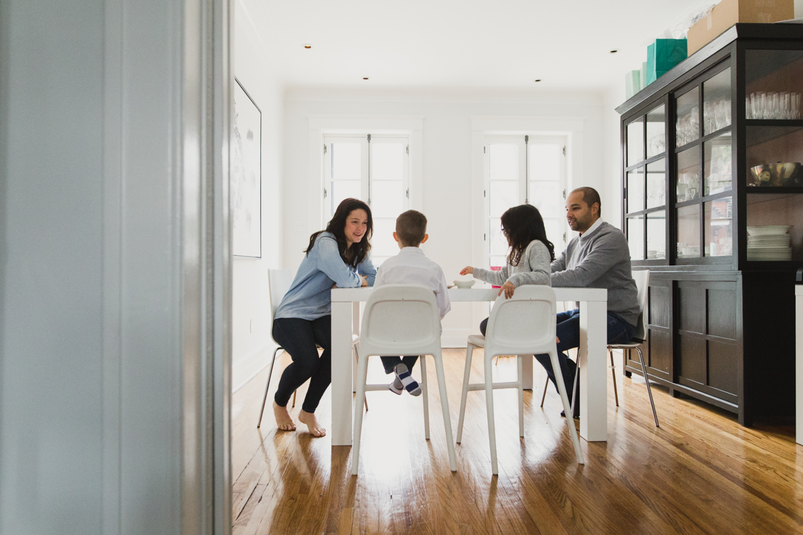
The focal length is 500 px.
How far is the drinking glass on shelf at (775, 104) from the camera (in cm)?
260.0
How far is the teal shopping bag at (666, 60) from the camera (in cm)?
328.7
